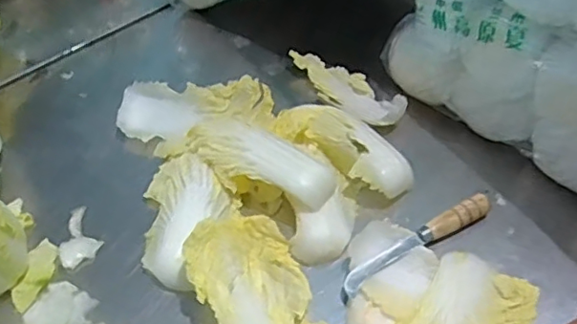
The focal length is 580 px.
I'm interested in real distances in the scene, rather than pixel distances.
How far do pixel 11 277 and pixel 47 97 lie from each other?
331mm

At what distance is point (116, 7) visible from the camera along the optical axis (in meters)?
1.112

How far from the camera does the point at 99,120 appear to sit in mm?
823

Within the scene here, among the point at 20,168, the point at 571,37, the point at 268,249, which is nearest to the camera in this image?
the point at 571,37

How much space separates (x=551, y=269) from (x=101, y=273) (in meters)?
0.501

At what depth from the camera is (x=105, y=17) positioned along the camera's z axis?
1107mm

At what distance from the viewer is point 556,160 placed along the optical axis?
0.688m

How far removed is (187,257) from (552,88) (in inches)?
16.76

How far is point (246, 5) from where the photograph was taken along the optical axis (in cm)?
94.1

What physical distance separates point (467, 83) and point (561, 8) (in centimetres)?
16.8

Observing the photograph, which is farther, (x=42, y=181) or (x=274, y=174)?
(x=42, y=181)

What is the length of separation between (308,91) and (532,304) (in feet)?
1.339

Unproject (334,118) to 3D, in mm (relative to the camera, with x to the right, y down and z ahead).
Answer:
(57, -53, 724)

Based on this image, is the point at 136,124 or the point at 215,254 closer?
the point at 215,254

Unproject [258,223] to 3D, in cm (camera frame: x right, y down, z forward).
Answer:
(-3.3, 6.8, 64.9)

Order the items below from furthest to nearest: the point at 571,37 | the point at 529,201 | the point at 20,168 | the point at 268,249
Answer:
the point at 20,168 > the point at 529,201 > the point at 268,249 > the point at 571,37

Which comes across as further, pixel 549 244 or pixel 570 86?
pixel 549 244

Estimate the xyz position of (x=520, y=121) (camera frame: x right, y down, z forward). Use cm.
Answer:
(27.5, -4.8, 69.6)

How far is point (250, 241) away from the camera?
0.648m

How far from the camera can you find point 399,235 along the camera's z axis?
0.665 meters

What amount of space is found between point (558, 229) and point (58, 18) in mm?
893

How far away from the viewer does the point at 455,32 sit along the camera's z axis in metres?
0.693

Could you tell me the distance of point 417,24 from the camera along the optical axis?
752mm
